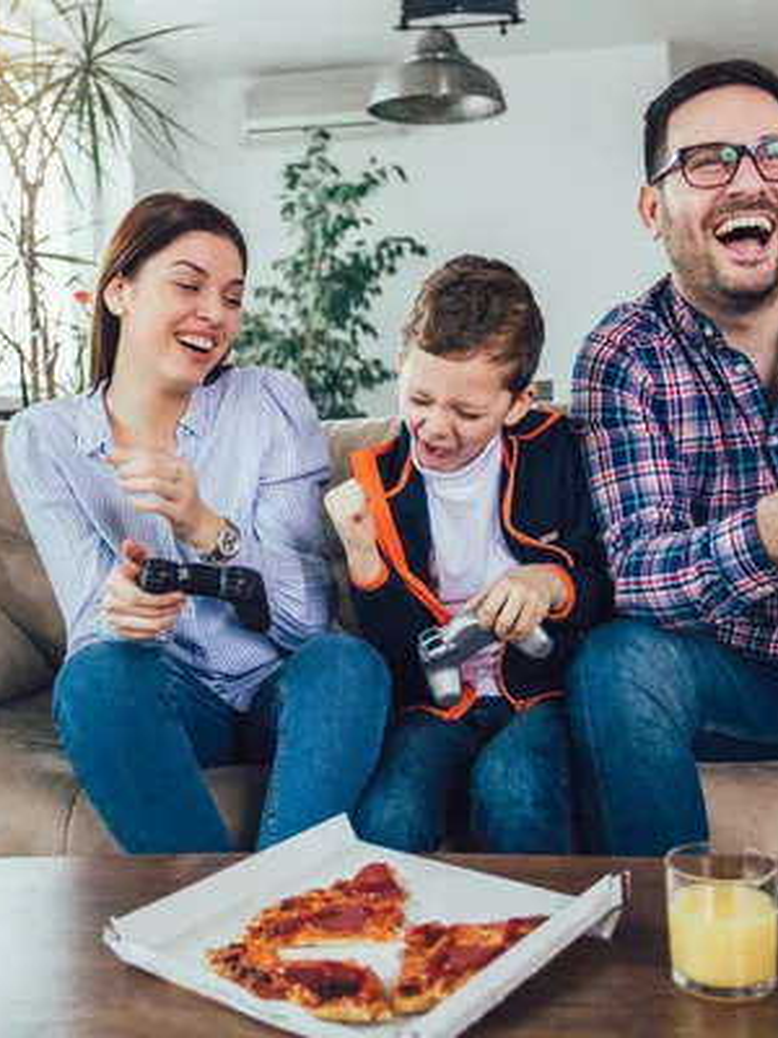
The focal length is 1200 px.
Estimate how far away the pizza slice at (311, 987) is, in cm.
74.2
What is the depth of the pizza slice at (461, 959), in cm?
76.7
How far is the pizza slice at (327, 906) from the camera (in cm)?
84.3
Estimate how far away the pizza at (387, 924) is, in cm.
78.2
